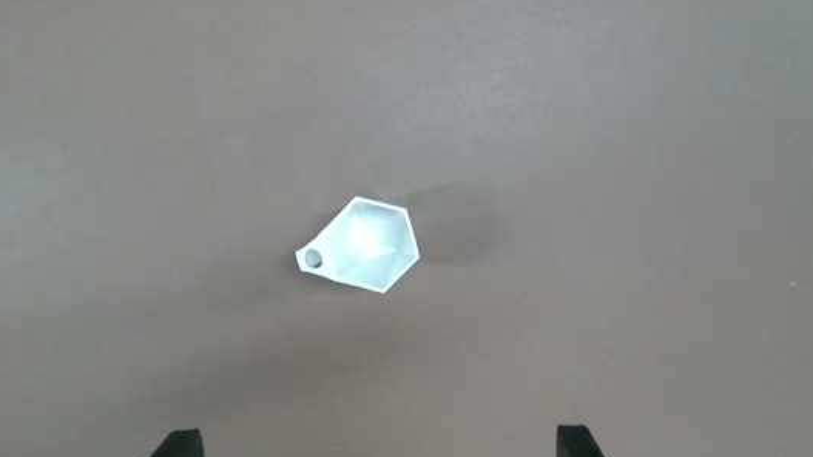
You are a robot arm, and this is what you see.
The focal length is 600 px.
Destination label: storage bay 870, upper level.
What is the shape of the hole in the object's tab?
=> Round
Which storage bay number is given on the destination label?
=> The destination label gives storage bay 870.
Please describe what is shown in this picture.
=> A small, pale, angular, hollow object with a tab that has a round hole in it rests on a plain grey-brown surface, with two dark gripper tips visible at the bottom edge.
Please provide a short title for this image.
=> Pale angular object on a plain surface
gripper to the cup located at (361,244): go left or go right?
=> Left.
